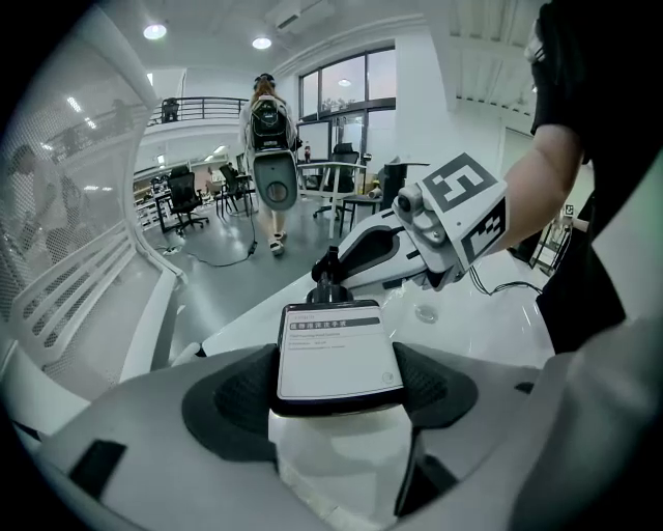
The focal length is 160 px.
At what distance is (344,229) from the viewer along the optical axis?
1.916m

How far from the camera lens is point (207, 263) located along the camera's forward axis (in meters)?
1.285

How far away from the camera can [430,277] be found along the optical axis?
0.167 m

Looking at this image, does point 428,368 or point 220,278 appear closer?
point 428,368

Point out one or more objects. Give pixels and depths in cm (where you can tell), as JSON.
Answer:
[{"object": "backpack", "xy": [270, 124]}, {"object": "white label", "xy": [338, 354], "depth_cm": 9.4}]

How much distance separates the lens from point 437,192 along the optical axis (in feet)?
0.381

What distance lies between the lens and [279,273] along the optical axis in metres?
1.229

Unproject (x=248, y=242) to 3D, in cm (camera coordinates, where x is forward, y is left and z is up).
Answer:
(169.8, 100.9, 30.3)

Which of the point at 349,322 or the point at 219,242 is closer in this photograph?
the point at 349,322

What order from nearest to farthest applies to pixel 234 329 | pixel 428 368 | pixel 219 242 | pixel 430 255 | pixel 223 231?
pixel 428 368, pixel 430 255, pixel 234 329, pixel 219 242, pixel 223 231

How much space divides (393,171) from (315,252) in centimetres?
130.4

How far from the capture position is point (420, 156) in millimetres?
2796

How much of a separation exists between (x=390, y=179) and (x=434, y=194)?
0.545 ft

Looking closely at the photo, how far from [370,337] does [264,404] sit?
0.081 m

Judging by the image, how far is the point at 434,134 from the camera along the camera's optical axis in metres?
2.389

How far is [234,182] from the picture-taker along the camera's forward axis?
7.727ft

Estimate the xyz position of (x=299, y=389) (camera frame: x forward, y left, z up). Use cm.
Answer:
(7.7, 2.0, -7.0)

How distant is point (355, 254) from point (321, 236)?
165.2 cm
